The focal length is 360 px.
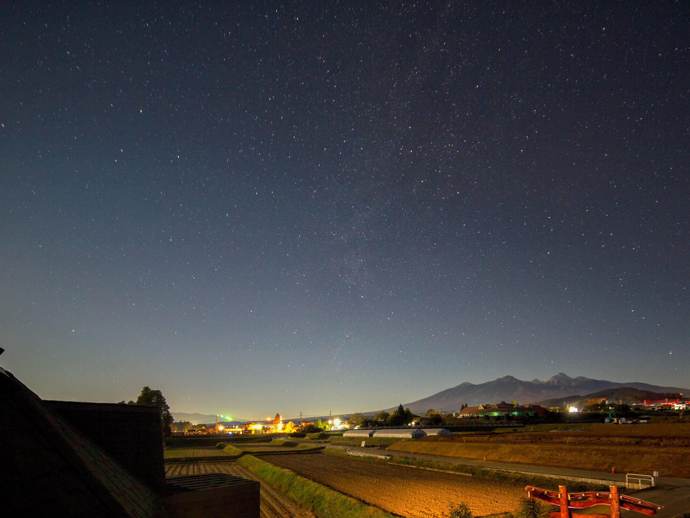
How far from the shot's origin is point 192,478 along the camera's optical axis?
67.6ft

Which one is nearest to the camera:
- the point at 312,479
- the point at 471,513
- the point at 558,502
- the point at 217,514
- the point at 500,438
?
the point at 558,502

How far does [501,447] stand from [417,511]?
89.2 ft

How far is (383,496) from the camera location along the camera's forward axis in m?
28.8

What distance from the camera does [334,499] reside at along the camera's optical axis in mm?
27848

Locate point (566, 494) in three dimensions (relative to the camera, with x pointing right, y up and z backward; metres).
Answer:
(4.99, -5.30, -8.06)

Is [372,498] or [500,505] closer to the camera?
[500,505]

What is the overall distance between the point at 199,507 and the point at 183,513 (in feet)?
2.20

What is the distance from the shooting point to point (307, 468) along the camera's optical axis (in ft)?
151

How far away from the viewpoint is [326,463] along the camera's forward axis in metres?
52.4

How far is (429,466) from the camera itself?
42899 millimetres

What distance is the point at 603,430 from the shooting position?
6308 cm

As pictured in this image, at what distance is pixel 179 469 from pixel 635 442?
192 feet

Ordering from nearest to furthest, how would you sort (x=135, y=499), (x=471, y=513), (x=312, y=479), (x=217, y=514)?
(x=135, y=499)
(x=217, y=514)
(x=471, y=513)
(x=312, y=479)

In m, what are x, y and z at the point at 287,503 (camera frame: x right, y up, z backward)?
(-4.70, -20.34, -30.27)

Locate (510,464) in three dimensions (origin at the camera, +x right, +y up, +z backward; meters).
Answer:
(17.92, -22.29, -38.90)

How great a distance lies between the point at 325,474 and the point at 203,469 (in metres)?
19.9

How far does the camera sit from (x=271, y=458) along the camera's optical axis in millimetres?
60432

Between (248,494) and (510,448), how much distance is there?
37848 millimetres

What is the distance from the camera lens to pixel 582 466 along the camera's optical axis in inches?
1335

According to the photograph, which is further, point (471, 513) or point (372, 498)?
point (372, 498)

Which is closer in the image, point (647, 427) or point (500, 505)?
point (500, 505)

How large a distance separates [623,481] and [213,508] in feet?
95.5
